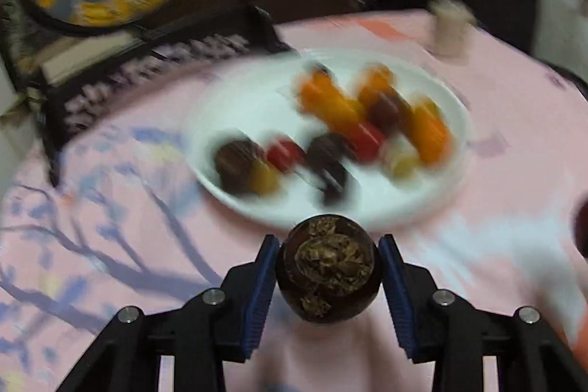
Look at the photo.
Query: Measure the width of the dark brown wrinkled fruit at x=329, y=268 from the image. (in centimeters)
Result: 3.9 cm.
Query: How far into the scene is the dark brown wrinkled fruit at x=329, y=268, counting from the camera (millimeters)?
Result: 97 mm.
